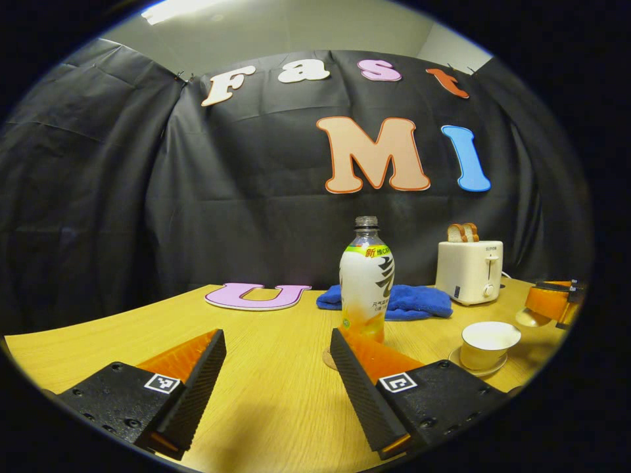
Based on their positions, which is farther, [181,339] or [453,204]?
[453,204]

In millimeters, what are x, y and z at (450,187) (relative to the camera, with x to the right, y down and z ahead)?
(505, -200, 640)

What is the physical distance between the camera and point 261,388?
18.3cm

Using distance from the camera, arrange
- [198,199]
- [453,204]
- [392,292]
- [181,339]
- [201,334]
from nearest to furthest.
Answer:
[181,339] < [201,334] < [392,292] < [453,204] < [198,199]

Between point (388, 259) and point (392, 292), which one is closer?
point (388, 259)

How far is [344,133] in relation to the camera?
652 mm

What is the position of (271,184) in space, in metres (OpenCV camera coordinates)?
(-0.154, -0.213, 0.727)

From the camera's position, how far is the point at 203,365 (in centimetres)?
8.0

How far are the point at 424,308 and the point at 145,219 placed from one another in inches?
39.13

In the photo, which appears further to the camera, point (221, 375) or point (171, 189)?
point (171, 189)

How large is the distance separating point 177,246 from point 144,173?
393 mm

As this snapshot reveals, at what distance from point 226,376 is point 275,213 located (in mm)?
617

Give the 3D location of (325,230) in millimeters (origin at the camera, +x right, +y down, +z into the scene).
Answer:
(33, -22, 718)

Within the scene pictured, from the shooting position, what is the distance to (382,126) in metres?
0.644

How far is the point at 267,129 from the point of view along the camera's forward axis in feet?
2.331

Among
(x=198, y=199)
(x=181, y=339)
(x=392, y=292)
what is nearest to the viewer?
(x=181, y=339)

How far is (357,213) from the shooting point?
69.7 centimetres

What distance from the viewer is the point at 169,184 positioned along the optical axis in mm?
692

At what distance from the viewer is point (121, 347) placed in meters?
0.184

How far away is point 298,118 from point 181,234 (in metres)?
0.699

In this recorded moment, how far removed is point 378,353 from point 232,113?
101.6 cm

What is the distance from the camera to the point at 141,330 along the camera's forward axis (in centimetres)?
26.6

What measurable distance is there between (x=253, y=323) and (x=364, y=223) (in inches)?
13.11
